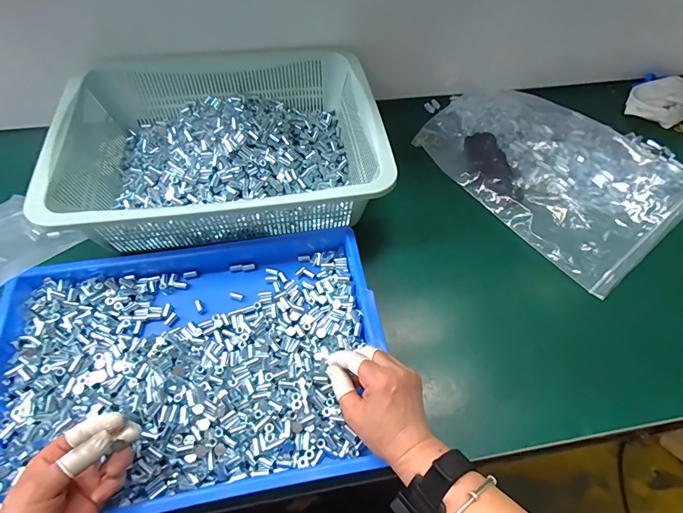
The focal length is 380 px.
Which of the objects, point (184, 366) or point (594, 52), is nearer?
point (184, 366)

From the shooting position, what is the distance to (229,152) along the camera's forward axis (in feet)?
1.736

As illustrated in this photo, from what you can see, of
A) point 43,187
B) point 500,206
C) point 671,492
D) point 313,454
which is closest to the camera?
point 313,454

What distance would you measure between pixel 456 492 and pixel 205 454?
9.65 inches

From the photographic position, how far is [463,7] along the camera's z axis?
67.9cm

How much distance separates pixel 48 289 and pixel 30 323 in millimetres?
43

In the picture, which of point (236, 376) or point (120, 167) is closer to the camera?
point (236, 376)

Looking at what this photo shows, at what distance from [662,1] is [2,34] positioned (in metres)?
1.046

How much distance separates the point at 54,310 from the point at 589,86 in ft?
3.369

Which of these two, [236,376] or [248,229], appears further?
[248,229]

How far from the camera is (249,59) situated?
63.6cm

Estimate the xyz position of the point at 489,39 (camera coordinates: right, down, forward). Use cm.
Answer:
(27.9, -40.7, 71.7)

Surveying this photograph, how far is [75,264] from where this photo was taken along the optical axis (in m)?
0.486

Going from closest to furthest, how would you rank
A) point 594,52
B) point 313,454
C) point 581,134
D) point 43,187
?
point 313,454, point 43,187, point 581,134, point 594,52

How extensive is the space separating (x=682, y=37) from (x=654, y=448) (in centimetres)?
111.1

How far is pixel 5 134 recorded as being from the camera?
748mm

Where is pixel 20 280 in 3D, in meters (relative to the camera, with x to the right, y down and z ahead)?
(-0.386, 0.029, 0.470)

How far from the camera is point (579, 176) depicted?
630 millimetres

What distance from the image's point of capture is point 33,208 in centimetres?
43.0

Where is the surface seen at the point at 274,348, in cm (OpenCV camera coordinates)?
(-8.0, 10.9, 46.0)

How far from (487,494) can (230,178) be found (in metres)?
0.457

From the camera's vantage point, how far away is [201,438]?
1.302ft

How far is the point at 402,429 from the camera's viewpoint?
346 millimetres
